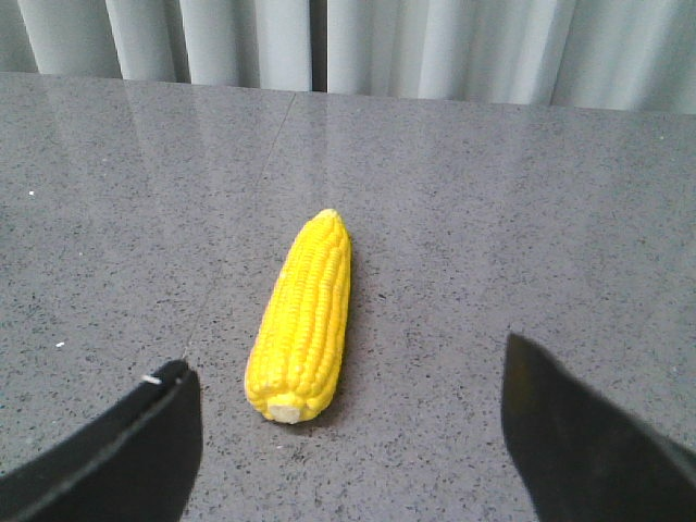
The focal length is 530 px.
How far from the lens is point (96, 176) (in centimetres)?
50.0

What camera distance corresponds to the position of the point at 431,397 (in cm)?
31.7

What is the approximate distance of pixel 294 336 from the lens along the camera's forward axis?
0.957 ft

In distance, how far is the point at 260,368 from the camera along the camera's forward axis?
0.28 metres

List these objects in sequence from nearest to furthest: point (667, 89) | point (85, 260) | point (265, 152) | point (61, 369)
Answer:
point (61, 369) < point (85, 260) < point (265, 152) < point (667, 89)

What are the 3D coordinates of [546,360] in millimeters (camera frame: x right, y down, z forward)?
(40, 22, 106)

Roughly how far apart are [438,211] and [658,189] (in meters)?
0.21

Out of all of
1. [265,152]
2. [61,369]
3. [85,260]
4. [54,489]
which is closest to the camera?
[54,489]

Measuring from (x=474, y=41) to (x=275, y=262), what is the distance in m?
0.40

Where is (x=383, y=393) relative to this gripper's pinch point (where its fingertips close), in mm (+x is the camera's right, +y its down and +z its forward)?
(20, 54, 202)

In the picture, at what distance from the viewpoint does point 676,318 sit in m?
0.37

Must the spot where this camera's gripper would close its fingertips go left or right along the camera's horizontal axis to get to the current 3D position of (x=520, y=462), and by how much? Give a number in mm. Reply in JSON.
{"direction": "right", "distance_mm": 32}

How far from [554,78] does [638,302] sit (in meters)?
0.37

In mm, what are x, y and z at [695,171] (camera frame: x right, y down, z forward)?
(347, -76, 535)

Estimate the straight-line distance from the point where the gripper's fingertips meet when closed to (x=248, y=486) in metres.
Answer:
0.19

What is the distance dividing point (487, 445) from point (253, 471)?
0.414 feet

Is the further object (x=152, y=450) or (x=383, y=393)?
(x=383, y=393)

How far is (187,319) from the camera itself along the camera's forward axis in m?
0.36

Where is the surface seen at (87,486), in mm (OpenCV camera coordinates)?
(-33, 31, 70)

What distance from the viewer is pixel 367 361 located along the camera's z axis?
33.8 cm

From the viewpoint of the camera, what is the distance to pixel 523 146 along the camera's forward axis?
1.866ft

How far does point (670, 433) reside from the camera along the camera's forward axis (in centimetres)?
30.2

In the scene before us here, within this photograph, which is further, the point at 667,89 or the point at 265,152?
the point at 667,89

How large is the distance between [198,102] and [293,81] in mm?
121

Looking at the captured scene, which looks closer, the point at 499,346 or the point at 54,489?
the point at 54,489

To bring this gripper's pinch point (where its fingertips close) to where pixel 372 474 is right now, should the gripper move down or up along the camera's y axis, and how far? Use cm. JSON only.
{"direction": "down", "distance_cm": 8.5}

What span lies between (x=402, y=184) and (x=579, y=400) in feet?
1.39
